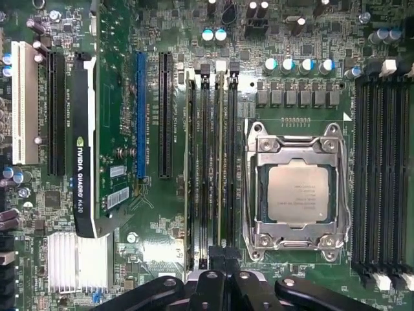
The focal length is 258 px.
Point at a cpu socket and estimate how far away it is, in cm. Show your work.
Location: (298, 187)
Opposite edges: (296, 249), (298, 136)
Apparent size = √((298 − 296)² + (249 − 136)²) = 113 px
Physical size ≈ 8.3 cm
Depth = focal length × physical size ÷ apparent size = 258 × 8.3 ÷ 113 = 19.0 cm
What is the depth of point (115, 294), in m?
0.19
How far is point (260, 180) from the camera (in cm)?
18.5
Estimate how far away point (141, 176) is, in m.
0.18
